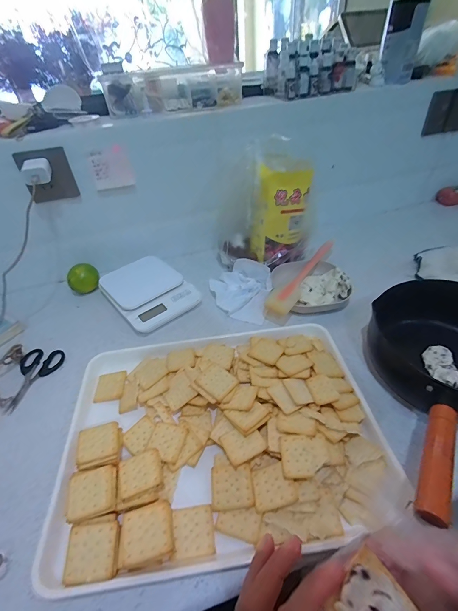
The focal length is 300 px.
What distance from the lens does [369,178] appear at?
0.81m

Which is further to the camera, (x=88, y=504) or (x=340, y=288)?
(x=340, y=288)

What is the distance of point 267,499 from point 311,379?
6.57 inches

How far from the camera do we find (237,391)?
0.43 meters

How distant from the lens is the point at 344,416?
1.296 feet

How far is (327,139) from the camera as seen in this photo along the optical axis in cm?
70.9

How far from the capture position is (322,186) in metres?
0.81

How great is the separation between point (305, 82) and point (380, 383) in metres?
0.60

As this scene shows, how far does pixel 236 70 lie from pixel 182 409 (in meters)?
0.66

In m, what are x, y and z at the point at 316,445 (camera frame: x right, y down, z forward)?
(0.103, 0.165, 0.363)

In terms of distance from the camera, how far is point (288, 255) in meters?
0.66

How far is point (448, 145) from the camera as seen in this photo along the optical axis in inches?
31.07

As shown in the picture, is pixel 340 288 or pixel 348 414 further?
pixel 340 288

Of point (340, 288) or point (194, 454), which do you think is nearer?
point (194, 454)

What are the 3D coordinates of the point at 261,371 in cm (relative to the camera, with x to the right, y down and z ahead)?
(4.7, 9.9, 45.4)

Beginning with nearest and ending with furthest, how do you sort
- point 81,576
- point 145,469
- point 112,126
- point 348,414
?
point 81,576, point 145,469, point 348,414, point 112,126

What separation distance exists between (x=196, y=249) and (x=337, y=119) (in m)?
0.43

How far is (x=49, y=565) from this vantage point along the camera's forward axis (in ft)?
0.99

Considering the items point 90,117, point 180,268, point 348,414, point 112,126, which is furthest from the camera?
point 180,268

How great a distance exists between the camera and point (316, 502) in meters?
0.33

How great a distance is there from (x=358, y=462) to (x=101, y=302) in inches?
20.98

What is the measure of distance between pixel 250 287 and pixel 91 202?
0.38 meters

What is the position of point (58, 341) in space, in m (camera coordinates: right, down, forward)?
(-0.312, 0.067, 0.552)
